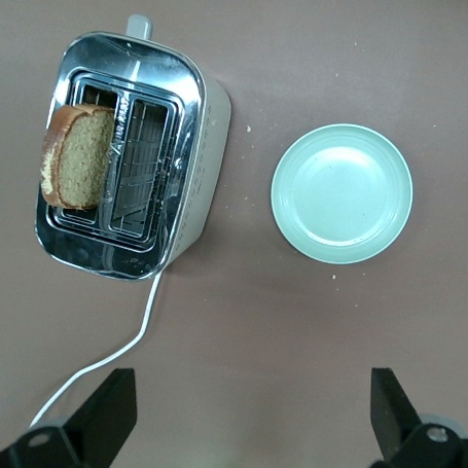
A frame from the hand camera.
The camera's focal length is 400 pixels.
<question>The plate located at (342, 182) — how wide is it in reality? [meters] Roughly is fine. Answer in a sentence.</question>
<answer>The breadth of the plate located at (342, 182) is about 0.20m.</answer>
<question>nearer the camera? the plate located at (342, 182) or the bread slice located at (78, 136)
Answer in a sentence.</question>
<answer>Checking the plate located at (342, 182) against the bread slice located at (78, 136), the one with less depth is the bread slice.</answer>
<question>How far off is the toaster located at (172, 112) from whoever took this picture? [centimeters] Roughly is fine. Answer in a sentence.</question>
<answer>The range from the camera to the toaster located at (172, 112) is 39cm.</answer>
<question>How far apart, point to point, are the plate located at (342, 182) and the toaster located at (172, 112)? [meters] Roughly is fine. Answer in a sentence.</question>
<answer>In the real scene, the plate located at (342, 182) and the toaster located at (172, 112) are separated by 0.27m, point to point.</answer>
